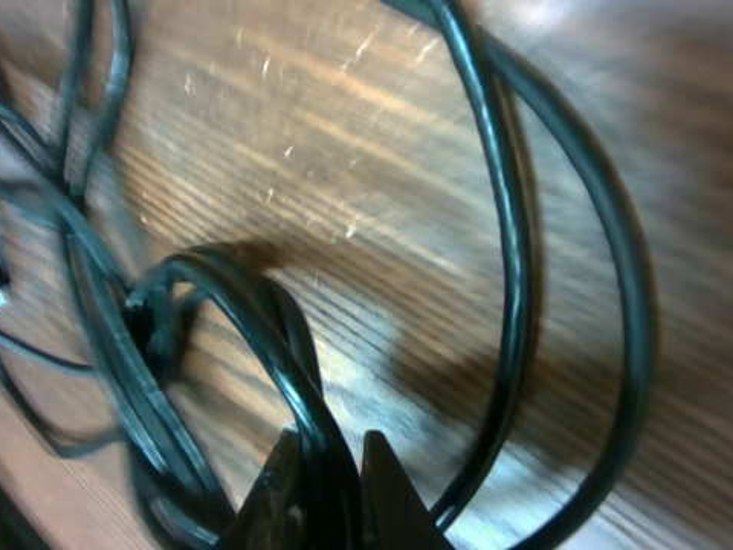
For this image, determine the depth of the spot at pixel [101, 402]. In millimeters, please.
177mm

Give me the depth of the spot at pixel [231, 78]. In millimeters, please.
108mm

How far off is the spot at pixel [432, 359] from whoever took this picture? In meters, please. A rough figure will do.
0.10m

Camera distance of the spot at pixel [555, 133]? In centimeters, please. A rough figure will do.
8cm

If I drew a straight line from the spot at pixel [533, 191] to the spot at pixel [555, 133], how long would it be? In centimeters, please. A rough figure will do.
1cm

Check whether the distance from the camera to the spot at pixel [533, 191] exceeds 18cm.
No

